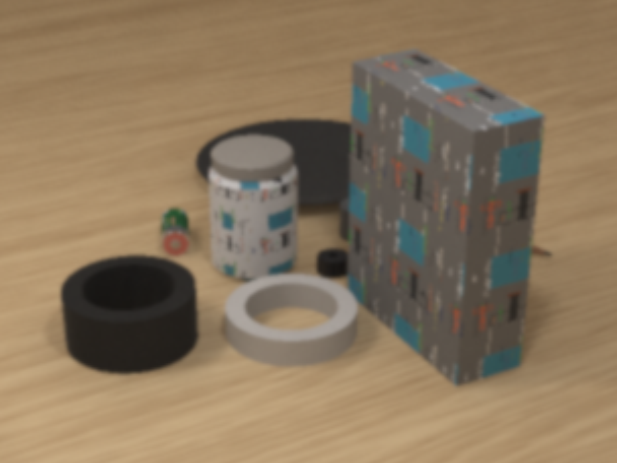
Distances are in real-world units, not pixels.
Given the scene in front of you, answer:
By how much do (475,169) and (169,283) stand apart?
284 mm

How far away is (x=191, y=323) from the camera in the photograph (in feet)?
3.273

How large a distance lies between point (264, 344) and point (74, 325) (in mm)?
150

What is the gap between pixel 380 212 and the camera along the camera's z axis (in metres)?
1.008

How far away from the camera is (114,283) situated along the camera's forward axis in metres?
1.040

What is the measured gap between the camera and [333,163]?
4.357 feet

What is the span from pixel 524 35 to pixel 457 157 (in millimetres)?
865

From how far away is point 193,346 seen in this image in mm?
1009

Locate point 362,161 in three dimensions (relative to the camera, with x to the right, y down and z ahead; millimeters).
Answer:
(43, -56, 1017)

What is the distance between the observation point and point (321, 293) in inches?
41.41

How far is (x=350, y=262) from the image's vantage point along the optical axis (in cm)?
107.4

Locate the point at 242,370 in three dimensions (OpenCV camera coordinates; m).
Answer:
(-0.052, 0.109, 0.982)

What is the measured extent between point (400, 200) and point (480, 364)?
5.48 inches

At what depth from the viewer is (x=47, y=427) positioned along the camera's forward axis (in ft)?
2.994

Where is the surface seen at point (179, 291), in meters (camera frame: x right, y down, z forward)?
(-0.103, 0.048, 0.997)

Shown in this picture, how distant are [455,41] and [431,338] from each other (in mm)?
792

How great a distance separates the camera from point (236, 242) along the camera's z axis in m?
1.089
